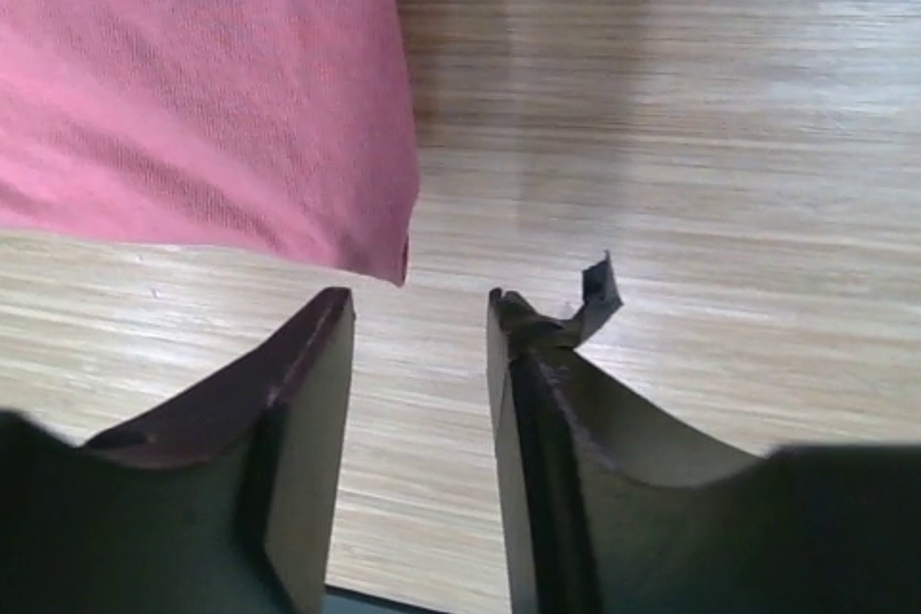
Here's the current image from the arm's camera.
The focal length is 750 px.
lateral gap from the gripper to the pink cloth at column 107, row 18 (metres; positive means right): -0.053
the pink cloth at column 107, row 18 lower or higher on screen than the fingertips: higher
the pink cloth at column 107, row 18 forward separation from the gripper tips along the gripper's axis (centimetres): 2.5
